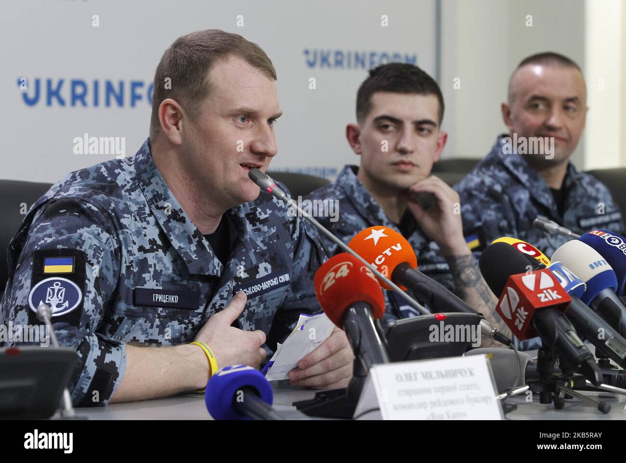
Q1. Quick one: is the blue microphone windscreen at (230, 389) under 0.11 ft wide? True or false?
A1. False.

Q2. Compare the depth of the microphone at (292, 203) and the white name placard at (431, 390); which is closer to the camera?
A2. The white name placard.

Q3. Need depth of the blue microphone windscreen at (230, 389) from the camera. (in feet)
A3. About 5 ft.

